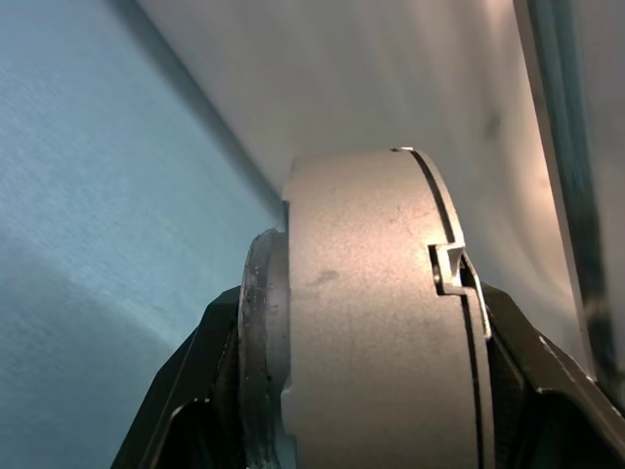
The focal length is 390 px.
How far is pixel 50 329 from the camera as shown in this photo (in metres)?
0.17

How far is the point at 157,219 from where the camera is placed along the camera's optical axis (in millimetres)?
299

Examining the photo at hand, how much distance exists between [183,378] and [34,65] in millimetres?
285

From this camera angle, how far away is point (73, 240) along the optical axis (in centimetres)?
20.8

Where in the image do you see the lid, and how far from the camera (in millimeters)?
(476, 331), 63 millimeters

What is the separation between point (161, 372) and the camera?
0.07m

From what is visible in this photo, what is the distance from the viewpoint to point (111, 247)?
234mm

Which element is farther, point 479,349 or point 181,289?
point 181,289

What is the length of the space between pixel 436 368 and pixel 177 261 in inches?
10.40

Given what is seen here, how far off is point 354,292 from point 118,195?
250mm

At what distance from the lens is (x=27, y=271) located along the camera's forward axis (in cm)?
17.3

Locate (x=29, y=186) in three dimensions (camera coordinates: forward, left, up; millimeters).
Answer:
(199, 148, 29)

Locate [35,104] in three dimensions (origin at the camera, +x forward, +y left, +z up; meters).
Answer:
(0.234, 0.171, 0.085)

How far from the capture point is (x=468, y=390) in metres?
0.06

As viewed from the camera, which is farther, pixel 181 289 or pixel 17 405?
pixel 181 289

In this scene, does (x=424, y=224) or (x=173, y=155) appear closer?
(x=424, y=224)

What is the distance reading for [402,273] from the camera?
6.5 centimetres

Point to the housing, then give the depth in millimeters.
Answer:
(371, 321), 62 millimeters

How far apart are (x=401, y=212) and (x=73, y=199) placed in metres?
0.22
